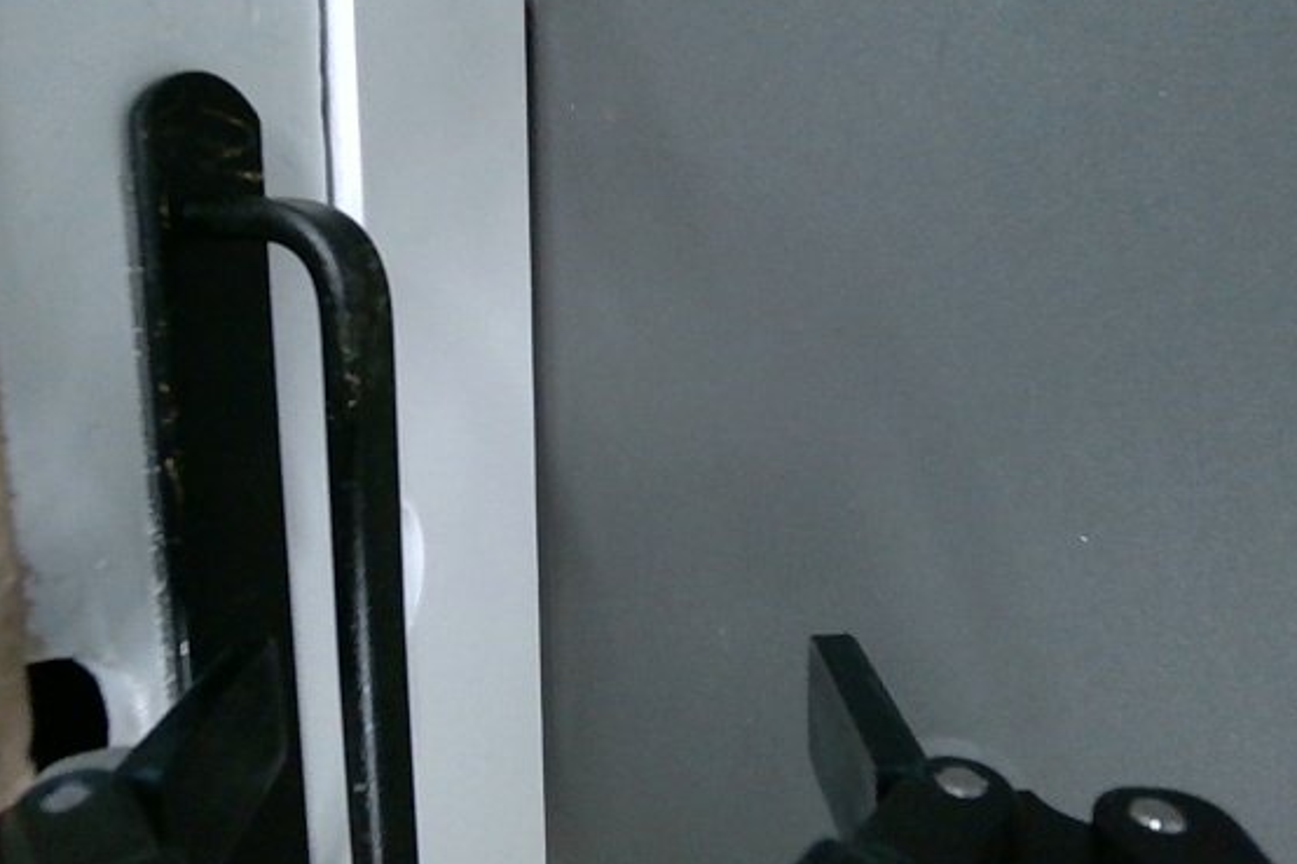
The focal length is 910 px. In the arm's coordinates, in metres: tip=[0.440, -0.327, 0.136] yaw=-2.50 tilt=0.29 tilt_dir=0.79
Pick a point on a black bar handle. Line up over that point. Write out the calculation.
Black bar handle: pixel (352, 488)
Where the gripper would land: (698, 484)
Gap right in the image ≈ -0.027 m
Gap up in the image ≈ 0.042 m
Image right, in the arm's axes = (cos(yaw), sin(yaw)) = (cos(-2.50), sin(-2.50)) = (-0.801, -0.598)
Image up, in the arm's axes = (-sin(yaw), cos(yaw)) = (0.598, -0.801)
Move = gap right * image right + gap up * image up = -0.027 * (-0.801, -0.598) + 0.042 * (0.598, -0.801) = (0.047, -0.017) m
Goal = tip + move = (0.440, -0.327) + (0.047, -0.017) = (0.487, -0.344) m
Distance to move = sqrt(0.047^2 + (-0.017)^2) = 0.050 m
Already lined up (within 0.02 m)? 0.050 >= 0.02, so no
